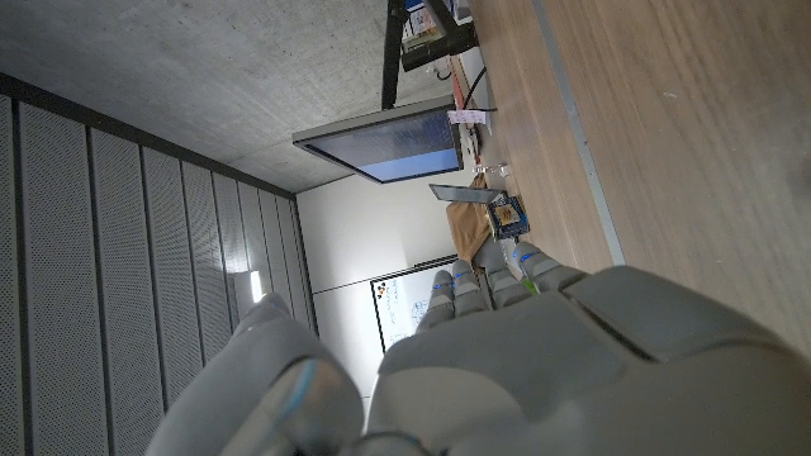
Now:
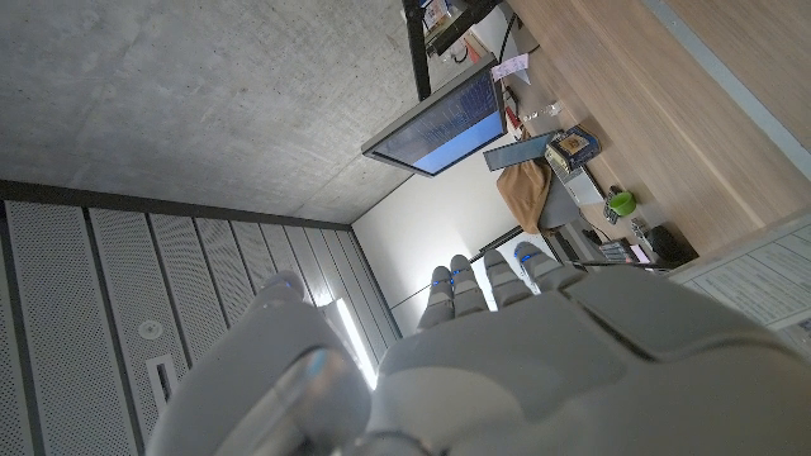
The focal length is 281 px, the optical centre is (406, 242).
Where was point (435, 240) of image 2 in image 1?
[377, 240]
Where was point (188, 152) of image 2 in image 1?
[94, 47]
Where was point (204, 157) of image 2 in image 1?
[117, 62]
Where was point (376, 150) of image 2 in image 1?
[312, 143]
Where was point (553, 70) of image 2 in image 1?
[507, 136]
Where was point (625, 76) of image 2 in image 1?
[550, 189]
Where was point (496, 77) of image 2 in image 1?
[453, 121]
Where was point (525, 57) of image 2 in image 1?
[483, 114]
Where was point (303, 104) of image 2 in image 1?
[262, 51]
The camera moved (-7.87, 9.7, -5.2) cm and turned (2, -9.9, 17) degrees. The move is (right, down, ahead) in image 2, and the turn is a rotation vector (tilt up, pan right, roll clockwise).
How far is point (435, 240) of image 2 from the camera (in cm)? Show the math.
Same point in image 1: (377, 240)
Lens distortion: small
With the camera's turn undone = (377, 240) rotated by (-2, 9.9, -17) degrees = (427, 251)
Disparity in y = 251 - 240 = 11 px
Pixels from centre = 251 - 242 = 9 px
Depth = (focal length × move down - pixels from centre × move ahead) / disparity = (281 × 9.7 - 9 × (-5.2)) / 11 = (2725.7 - (-46.8)) / 11 = 2772.5 / 11 = 252.0 cm
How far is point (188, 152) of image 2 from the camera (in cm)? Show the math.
Same point in image 1: (94, 47)
Lens distortion: small, but non-square pixels can throw off triangulation
Estimated depth ≈ 126.6 cm
